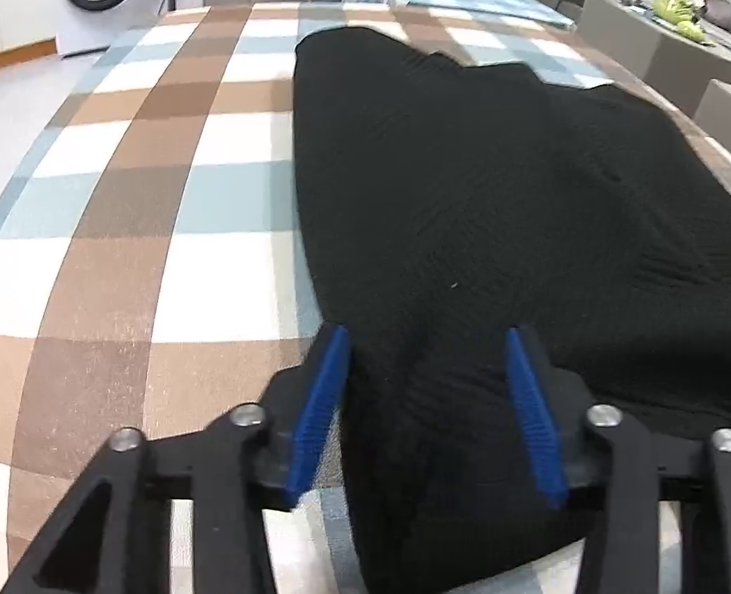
Q: distance camera the surface at [280, 201]
A: 0.259 m B: 0.168 m
A: A
Q: Find out if the surface at [260, 283] is farther than 0.3 m from the camera
A: No B: Yes
A: A
Q: Distance between the surface at [163, 324] and the surface at [340, 157] please
A: 0.294 m B: 0.134 m C: 1.418 m D: 0.646 m
A: B
Q: Distance from camera to the surface at [130, 257]: does it exceed 0.5 m?
A: Yes B: No
A: B
Q: Under 0.4 m from the camera, the surface at [340, 157]?
A: No B: Yes
A: B
Q: the depth at the surface at [483, 254]?
A: 0.189 m B: 0.403 m C: 0.861 m D: 0.088 m
A: A
Q: Does the camera see the surface at [273, 467] at a greater distance than the surface at [163, 324]?
A: No B: Yes
A: A
